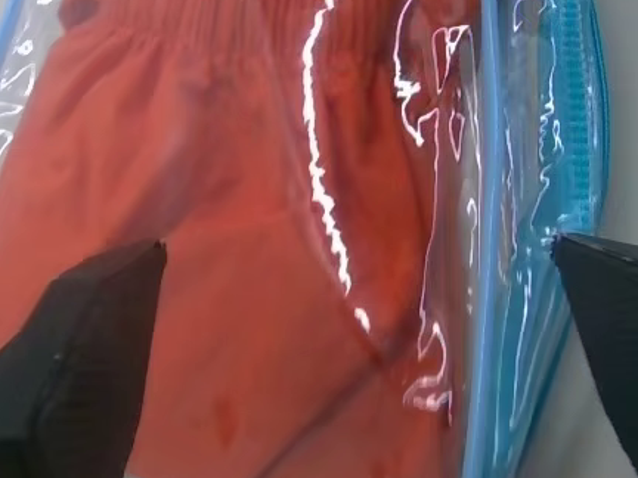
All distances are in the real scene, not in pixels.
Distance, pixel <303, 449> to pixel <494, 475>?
0.041 m
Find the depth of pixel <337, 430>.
0.128 m
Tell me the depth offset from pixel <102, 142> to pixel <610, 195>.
-0.030 m
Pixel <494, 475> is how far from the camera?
0.111 m
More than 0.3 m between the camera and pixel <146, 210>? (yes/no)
No
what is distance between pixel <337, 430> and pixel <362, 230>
0.045 m
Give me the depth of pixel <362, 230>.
0.136 m
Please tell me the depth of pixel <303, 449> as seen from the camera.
0.130 m
